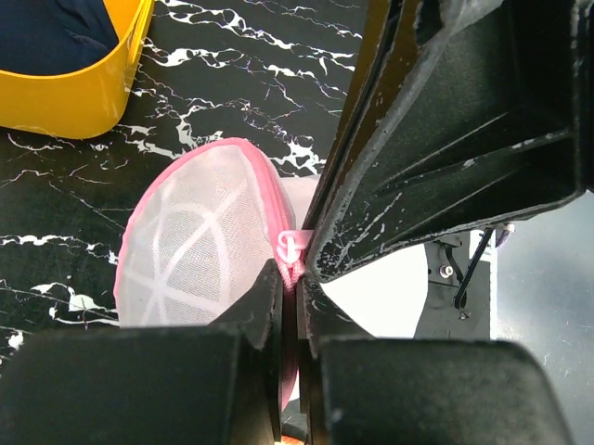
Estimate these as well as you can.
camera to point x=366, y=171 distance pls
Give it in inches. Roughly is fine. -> 4 inches, roughly.
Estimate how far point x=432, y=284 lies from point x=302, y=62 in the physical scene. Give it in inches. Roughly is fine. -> Straight line: 11 inches.
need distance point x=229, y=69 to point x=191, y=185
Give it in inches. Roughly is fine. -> About 9 inches, straight-line.
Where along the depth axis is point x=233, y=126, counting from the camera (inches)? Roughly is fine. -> Estimated at 14 inches.
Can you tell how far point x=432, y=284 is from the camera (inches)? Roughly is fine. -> Around 16 inches.
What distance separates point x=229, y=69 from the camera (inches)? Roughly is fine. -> That's 15 inches.
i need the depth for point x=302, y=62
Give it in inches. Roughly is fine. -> It's roughly 16 inches from the lens.
